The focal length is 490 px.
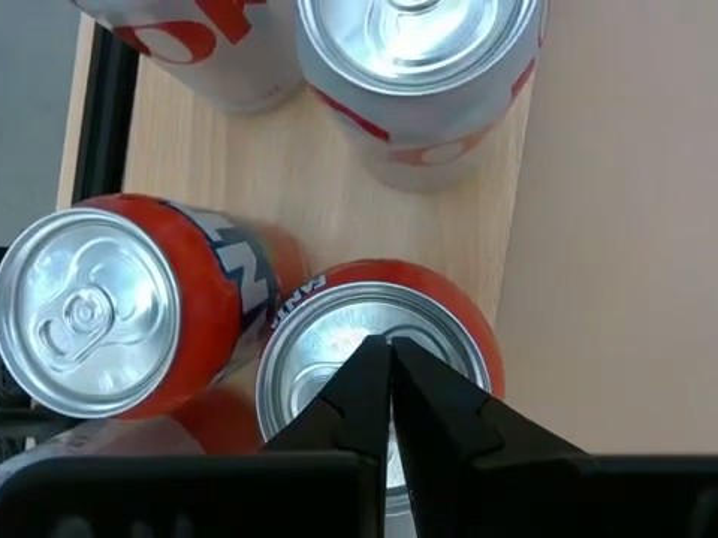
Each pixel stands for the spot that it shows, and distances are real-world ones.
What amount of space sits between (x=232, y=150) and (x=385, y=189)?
7.9 centimetres

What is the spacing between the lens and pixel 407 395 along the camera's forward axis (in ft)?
0.28

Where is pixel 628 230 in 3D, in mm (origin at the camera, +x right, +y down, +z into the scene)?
(146, -21, 267)

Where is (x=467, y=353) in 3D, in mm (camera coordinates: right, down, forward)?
(25, 20, 113)

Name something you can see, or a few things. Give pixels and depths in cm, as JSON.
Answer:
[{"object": "orange can", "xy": [105, 311], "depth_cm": 11.9}]

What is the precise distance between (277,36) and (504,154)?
4.48 inches

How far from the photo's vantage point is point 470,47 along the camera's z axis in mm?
107

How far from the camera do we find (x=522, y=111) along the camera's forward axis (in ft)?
0.74

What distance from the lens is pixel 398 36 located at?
11.0cm

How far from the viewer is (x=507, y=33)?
0.11 meters

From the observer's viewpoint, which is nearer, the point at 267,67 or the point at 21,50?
the point at 267,67

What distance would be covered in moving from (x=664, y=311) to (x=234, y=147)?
24.4 cm

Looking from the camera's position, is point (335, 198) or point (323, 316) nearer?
point (323, 316)

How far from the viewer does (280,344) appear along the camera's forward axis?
11.9cm

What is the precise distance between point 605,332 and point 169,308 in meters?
0.24

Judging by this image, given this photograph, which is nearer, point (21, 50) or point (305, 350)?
point (305, 350)

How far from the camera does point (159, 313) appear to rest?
12.0 centimetres

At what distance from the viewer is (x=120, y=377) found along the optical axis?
0.12 m
